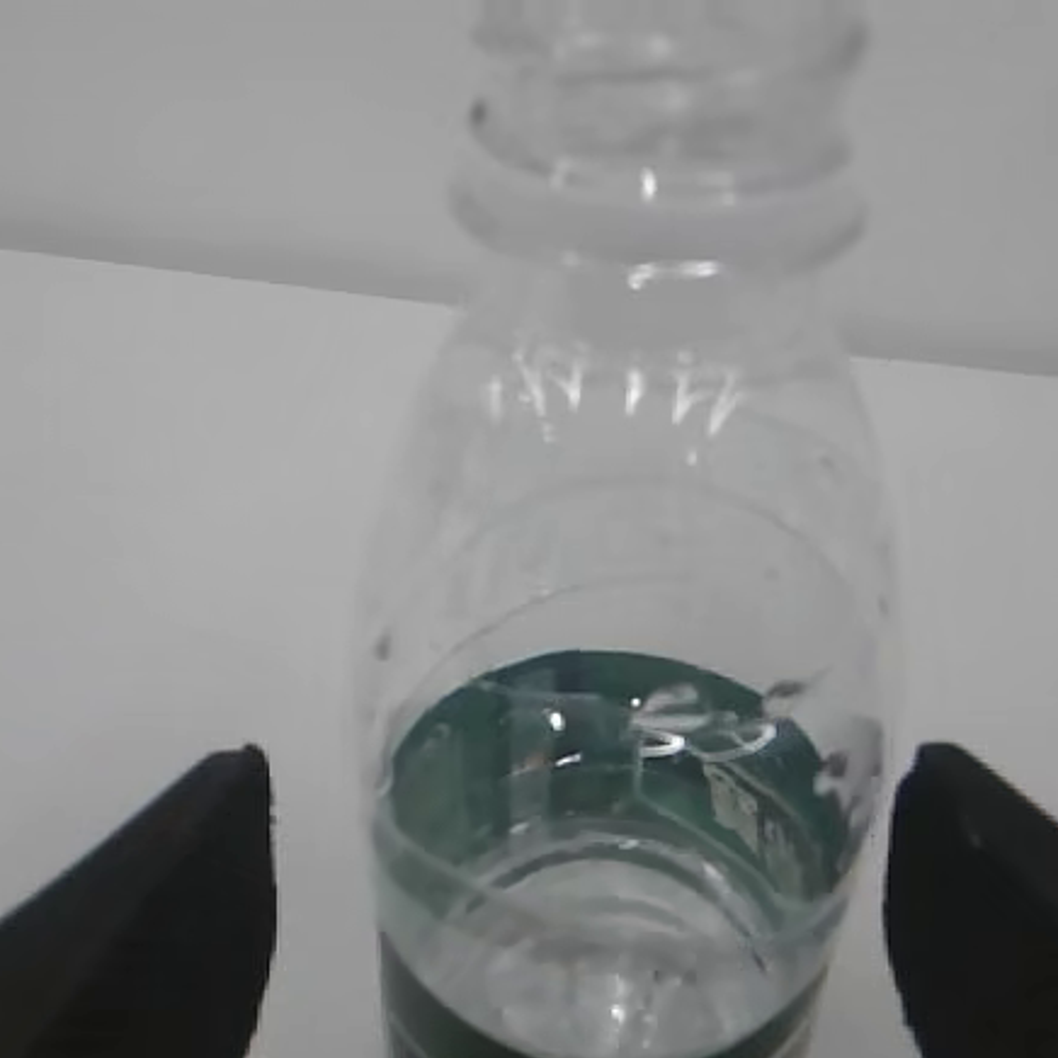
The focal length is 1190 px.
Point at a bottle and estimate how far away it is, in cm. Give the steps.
Pixel: (624, 624)
Edges: (365, 582), (891, 582)
Span in pixels = 891 - 365 = 526 px
Physical span ≈ 13.5 cm
Depth = focal length · physical span / span in pixels = 1190 · 13.5 / 526 = 30.5 cm
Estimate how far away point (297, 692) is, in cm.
26.7
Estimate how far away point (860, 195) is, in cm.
40.1
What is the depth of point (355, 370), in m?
0.389
